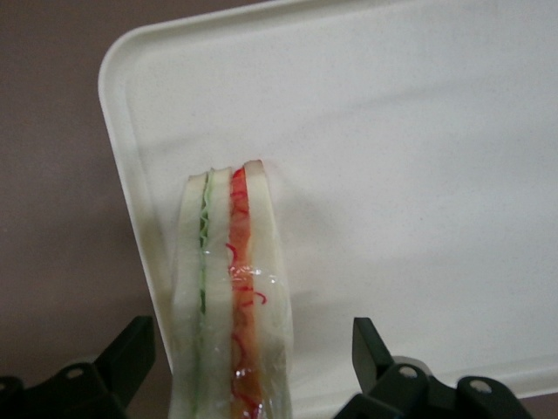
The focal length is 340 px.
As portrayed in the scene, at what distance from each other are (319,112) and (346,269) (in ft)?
0.326

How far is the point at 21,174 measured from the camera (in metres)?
0.208

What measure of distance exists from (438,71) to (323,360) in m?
0.196

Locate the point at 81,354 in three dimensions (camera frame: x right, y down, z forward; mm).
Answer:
(-136, 95, 228)

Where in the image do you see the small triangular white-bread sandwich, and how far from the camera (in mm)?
[234, 289], 157 mm

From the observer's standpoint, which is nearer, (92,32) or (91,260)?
(92,32)

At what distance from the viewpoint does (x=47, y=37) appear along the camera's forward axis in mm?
196

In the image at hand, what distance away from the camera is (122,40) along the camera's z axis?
7.33 inches

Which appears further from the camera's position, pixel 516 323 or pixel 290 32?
pixel 516 323

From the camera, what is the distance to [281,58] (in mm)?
197

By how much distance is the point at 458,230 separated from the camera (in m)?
0.214

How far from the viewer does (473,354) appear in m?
0.227

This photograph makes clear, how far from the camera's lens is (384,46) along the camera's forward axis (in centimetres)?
19.7

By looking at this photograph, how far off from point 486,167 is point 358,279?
10.5 cm

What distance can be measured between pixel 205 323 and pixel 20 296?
15.6 cm

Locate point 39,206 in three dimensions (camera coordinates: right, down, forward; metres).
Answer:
(-0.152, -0.005, 0.212)

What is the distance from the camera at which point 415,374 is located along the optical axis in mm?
102
